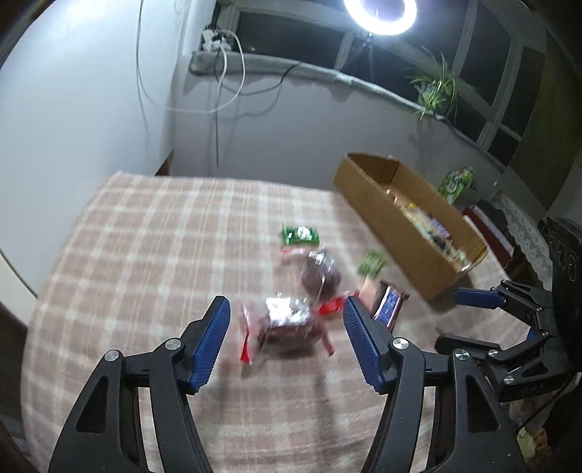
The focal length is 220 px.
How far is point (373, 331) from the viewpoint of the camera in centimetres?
7.6

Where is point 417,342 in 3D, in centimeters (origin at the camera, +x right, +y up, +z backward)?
(13.7, -10.6, -19.0)

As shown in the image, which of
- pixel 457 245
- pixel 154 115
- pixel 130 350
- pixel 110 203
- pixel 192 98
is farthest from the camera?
pixel 192 98

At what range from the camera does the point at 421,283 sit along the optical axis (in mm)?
236

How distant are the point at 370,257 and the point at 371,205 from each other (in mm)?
79

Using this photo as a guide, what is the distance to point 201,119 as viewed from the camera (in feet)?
1.861

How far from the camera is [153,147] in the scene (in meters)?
0.456

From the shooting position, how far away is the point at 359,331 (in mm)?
81

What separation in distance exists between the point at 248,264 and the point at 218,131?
21.86 inches

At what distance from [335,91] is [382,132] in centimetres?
22.4

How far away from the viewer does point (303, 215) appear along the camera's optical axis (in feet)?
0.972

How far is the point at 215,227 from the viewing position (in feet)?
0.807

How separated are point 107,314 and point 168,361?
0.144 meters

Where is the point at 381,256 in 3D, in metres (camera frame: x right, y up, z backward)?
(0.122, -0.018, -0.271)

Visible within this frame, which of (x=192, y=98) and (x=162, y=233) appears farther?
(x=192, y=98)

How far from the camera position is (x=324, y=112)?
0.596 meters

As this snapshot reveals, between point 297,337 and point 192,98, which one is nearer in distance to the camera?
point 297,337
